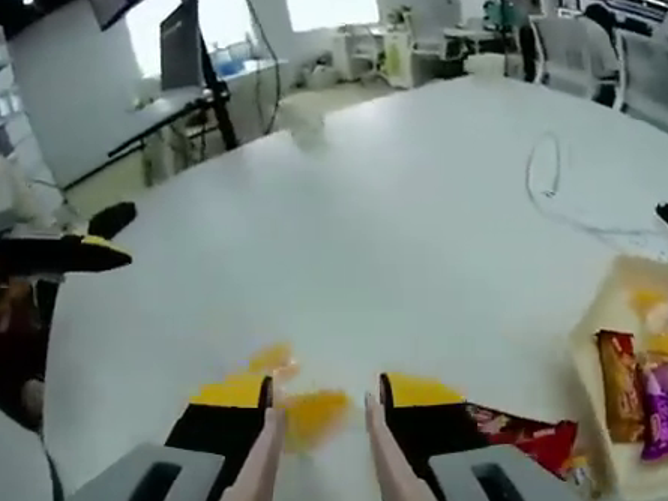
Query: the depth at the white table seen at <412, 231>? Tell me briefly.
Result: The white table seen at <412, 231> sits 12.0 in from the camera.
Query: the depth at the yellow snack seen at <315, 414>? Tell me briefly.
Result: The yellow snack seen at <315, 414> sits 6.6 in from the camera.
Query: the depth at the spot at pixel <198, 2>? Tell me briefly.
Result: The spot at pixel <198, 2> sits 18.3 in from the camera.
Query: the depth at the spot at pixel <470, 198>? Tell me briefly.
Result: The spot at pixel <470, 198> sits 13.0 in from the camera.
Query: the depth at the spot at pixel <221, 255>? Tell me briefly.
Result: The spot at pixel <221, 255> sits 12.7 in from the camera.
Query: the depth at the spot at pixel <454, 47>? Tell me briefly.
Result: The spot at pixel <454, 47> sits 107.5 in from the camera.
